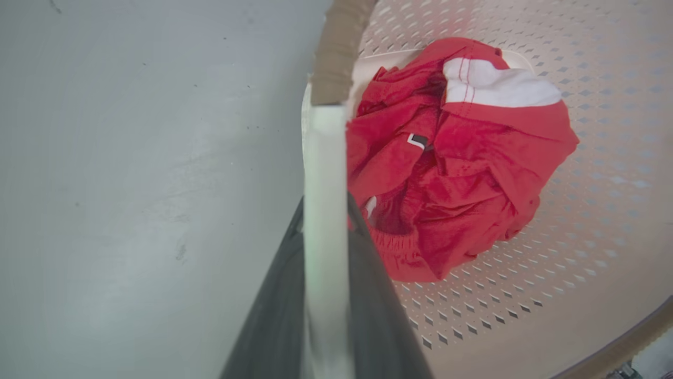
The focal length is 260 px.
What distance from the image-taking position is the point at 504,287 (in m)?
0.232

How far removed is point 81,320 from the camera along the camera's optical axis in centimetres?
25.7

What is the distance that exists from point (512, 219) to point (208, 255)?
29.2 cm

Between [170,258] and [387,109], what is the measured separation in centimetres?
26.1

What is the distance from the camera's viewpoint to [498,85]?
193 millimetres

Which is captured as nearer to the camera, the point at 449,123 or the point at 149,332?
the point at 449,123

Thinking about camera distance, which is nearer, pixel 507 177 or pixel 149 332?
pixel 507 177

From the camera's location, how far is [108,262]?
0.251 meters

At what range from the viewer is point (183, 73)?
238 mm

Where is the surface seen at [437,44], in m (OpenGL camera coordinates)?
(0.087, 0.117, -0.218)

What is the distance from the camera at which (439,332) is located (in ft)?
0.668

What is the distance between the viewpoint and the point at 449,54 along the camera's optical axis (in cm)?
21.1

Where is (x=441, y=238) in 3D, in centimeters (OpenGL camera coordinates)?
(8.6, -4.6, -20.8)

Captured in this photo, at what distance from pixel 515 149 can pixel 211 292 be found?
0.323 m

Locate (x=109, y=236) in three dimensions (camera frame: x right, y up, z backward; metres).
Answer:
(-0.224, -0.055, -0.247)

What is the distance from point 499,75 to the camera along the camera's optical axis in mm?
200

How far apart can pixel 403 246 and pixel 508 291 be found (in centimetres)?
11.5

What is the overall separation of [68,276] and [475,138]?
0.404m

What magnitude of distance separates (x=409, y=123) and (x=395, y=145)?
0.022m

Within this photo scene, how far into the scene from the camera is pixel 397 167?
205 millimetres
